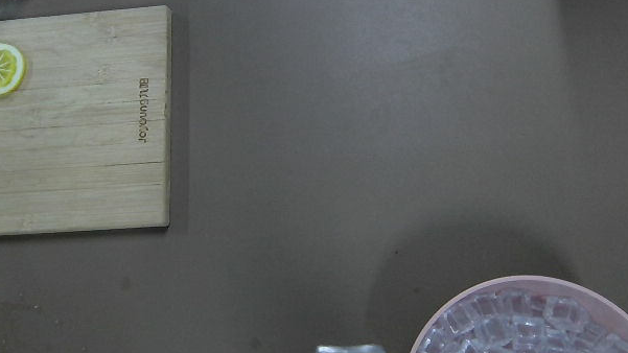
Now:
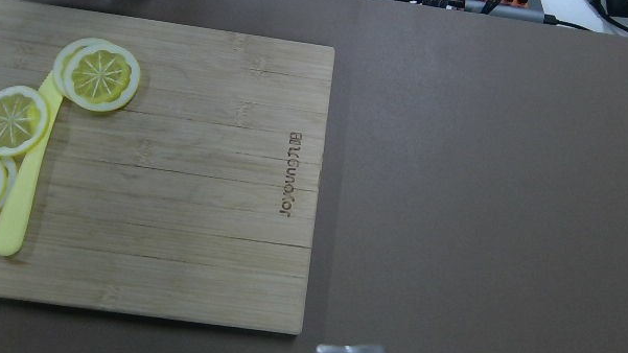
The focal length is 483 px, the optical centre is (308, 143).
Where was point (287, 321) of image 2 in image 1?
[153, 216]
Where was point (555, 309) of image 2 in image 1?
[366, 172]
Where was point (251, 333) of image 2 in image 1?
[134, 231]
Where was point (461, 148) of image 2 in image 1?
[281, 62]
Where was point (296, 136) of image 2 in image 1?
[144, 81]
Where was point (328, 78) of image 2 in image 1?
[164, 31]
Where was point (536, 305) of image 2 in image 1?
[350, 172]
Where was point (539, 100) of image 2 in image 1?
[345, 8]
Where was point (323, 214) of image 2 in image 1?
[177, 136]
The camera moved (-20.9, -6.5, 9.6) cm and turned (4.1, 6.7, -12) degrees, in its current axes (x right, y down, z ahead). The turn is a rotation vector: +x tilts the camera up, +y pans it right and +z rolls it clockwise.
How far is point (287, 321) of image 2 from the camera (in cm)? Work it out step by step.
In image 1: (153, 216)
Lens distortion: small
Corrected for the turn = (153, 216) rotated by (-4.1, -6.7, 12) degrees = (70, 214)
Disparity in x = 70 - 287 = -217 px
Pixels from centre = 70 - 308 = -238 px
Depth = (focal length · move right - pixels from centre · move ahead) / disparity = (483 · (-20.9) - (-238) · 9.6) / (-217) = (-10094.7 - (-2284.8)) / (-217) = -7809.9 / (-217) = 36.0 cm
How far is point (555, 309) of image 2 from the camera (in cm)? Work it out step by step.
In image 1: (366, 172)
Lens distortion: small
Corrected for the turn = (366, 172) rotated by (-4.1, -6.7, 12) degrees = (299, 212)
Disparity in x = 299 - 555 = -256 px
Pixels from centre = 299 - 308 = -9 px
Depth = (focal length · move right - pixels from centre · move ahead) / disparity = (483 · (-20.9) - (-9) · 9.6) / (-256) = (-10094.7 - (-86.4)) / (-256) = -10008.3 / (-256) = 39.1 cm
